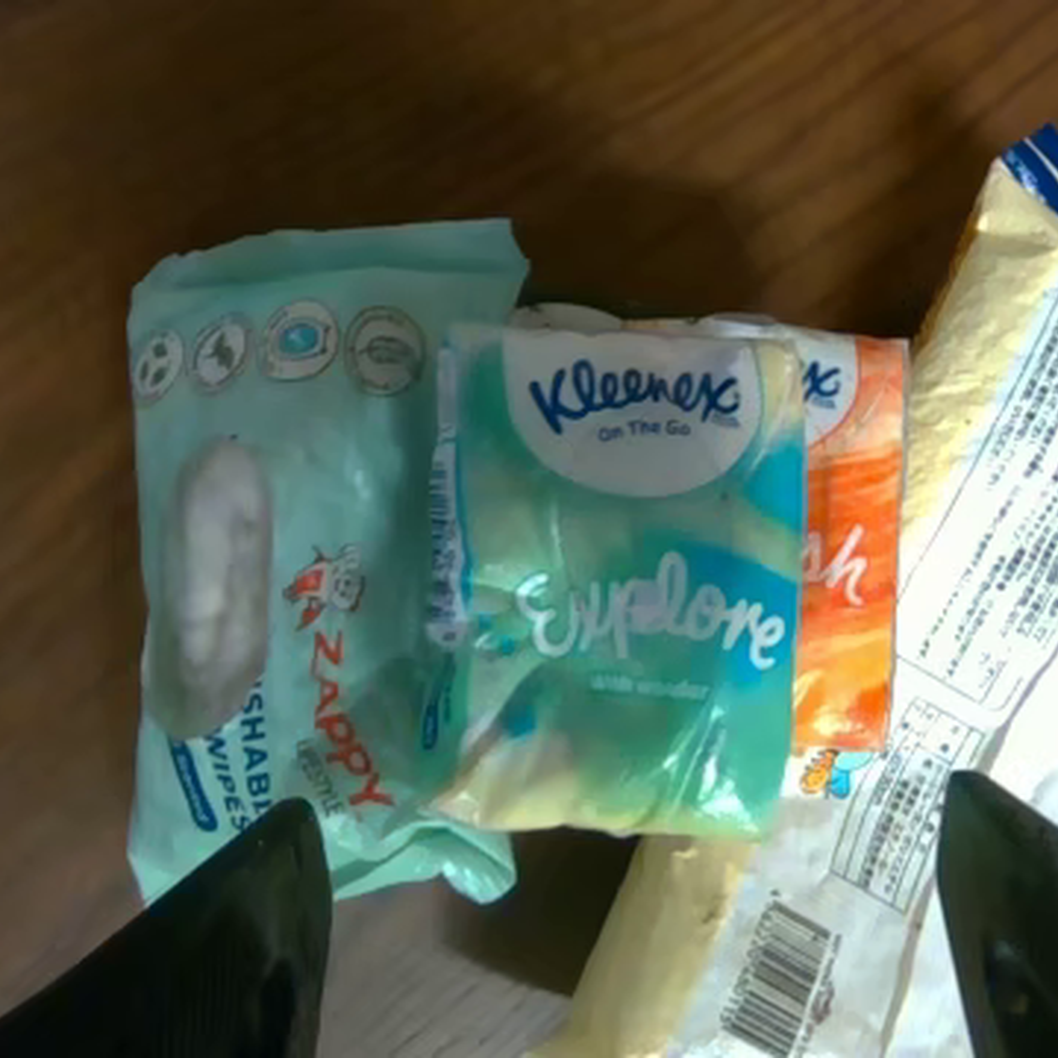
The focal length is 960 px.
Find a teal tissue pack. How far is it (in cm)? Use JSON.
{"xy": [621, 601], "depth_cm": 13.4}
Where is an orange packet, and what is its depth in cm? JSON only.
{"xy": [853, 559], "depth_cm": 16.4}
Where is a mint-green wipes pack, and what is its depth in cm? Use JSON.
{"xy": [254, 630], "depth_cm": 15.5}
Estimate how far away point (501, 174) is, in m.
0.210
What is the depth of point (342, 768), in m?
0.150
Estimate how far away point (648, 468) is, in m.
0.136
